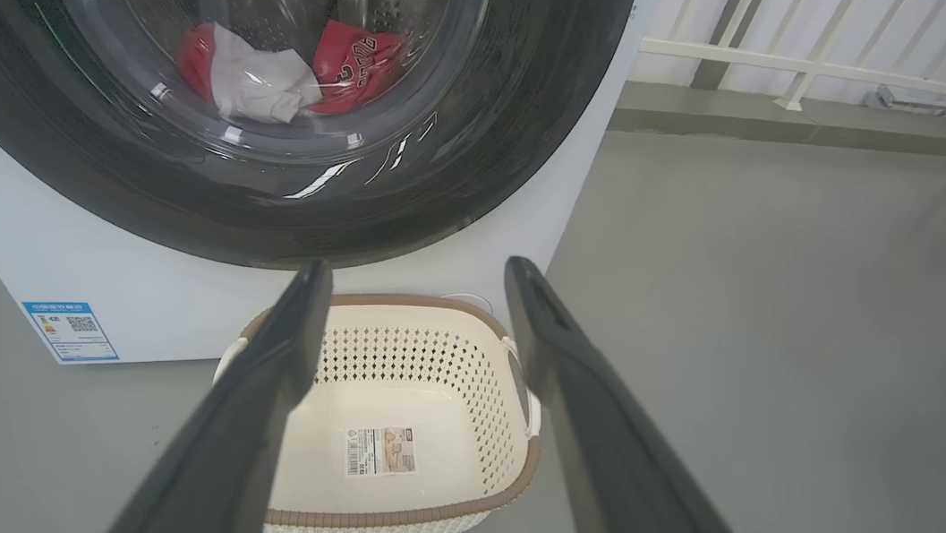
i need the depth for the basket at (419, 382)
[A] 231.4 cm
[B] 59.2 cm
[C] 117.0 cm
B
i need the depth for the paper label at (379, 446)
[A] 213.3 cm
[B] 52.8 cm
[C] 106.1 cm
B
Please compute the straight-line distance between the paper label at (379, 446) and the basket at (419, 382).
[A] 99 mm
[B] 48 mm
A
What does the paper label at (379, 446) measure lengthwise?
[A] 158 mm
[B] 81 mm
B
